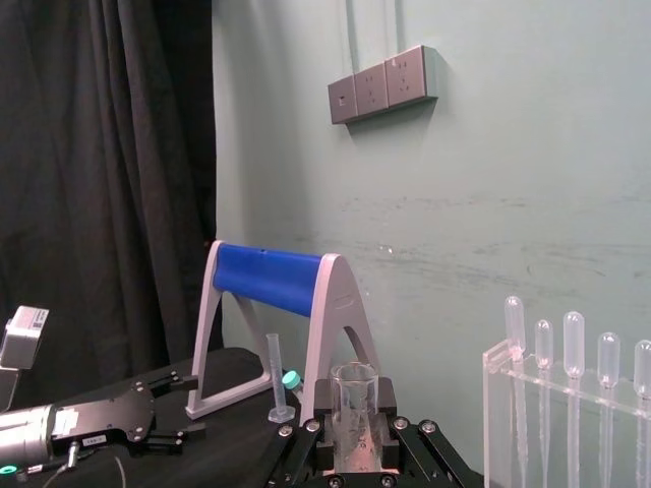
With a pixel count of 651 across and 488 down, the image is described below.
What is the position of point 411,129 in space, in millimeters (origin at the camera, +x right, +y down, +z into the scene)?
(160, -236, 781)

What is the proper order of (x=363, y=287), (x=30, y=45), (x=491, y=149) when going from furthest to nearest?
(x=30, y=45) > (x=363, y=287) > (x=491, y=149)

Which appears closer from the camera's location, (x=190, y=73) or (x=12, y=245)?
(x=12, y=245)

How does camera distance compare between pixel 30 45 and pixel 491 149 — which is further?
pixel 30 45

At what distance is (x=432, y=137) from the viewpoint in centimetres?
74.7

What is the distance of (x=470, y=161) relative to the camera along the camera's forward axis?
0.696m

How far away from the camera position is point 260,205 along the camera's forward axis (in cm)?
126.8

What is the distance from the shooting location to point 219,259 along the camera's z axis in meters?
0.634

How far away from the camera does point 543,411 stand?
0.344 meters

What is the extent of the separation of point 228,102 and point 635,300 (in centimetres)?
122.3

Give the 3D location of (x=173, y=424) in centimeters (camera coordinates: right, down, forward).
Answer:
(-24.3, 27.2, 62.0)

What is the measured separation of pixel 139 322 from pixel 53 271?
310 millimetres

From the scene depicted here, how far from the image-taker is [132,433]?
1.353 ft

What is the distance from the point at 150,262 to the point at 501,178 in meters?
0.866

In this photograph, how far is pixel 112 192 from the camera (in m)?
1.036

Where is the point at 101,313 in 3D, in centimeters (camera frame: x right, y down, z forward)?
(-64.7, 17.9, 112.8)

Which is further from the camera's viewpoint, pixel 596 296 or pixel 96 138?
pixel 96 138

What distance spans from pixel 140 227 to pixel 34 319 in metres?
0.736

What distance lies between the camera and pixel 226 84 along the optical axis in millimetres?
1317

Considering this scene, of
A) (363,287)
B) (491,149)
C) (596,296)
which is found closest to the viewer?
(596,296)

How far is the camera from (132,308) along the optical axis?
104.2 cm

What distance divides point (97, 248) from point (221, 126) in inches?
22.80

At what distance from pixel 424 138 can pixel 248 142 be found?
0.680 meters
